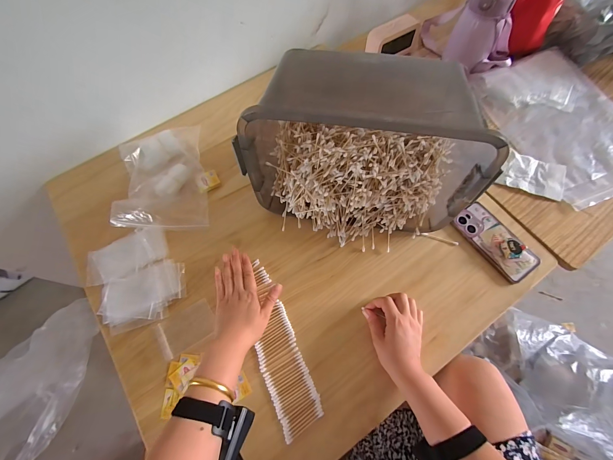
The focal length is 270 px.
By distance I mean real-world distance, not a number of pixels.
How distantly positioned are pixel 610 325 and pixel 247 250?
4.117 ft

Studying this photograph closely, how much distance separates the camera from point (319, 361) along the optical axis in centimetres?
46.3

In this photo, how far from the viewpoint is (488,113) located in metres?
0.649

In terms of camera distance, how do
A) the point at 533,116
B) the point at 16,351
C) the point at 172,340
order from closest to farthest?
the point at 172,340 < the point at 533,116 < the point at 16,351

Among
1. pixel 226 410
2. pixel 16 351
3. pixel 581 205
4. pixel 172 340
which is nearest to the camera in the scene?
pixel 226 410

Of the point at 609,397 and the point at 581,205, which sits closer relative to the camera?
the point at 581,205

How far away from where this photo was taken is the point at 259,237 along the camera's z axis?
545mm

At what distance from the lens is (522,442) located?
0.369 m

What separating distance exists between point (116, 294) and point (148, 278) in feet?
0.193

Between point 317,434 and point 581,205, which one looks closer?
point 317,434

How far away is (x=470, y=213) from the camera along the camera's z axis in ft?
1.794

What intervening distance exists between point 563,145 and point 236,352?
818mm

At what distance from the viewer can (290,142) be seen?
0.516 m

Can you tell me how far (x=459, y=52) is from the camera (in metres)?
0.690

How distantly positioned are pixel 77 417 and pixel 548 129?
1558 mm

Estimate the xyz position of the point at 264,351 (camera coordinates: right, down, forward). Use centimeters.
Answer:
(-7.2, 21.0, 46.7)

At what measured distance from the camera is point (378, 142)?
0.492m

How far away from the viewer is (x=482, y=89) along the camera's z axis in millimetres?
663

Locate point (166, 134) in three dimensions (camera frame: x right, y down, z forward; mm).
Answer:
(-313, -213, 603)

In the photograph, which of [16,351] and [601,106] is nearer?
[601,106]

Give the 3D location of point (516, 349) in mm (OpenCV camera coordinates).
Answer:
(571, 323, 731)

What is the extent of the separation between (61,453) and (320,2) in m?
1.481

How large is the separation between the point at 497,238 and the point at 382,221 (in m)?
0.226
